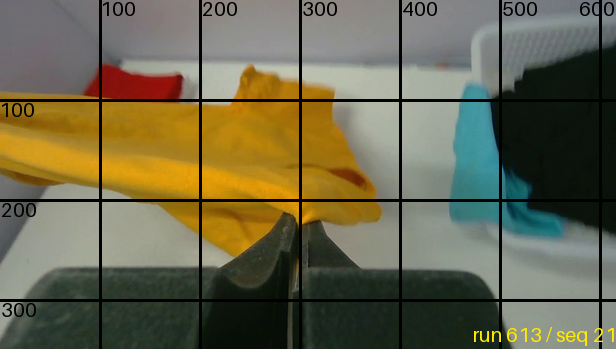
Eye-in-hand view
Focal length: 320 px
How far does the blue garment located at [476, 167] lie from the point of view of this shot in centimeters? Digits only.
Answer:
39.8
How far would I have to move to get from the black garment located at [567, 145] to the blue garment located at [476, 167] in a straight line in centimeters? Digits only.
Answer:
14.3
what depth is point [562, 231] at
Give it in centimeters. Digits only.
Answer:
42.6
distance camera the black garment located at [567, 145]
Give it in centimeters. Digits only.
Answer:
42.1
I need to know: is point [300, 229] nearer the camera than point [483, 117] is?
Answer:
yes
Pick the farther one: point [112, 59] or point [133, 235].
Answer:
point [112, 59]
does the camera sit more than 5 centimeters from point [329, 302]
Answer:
no
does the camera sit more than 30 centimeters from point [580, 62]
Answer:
yes
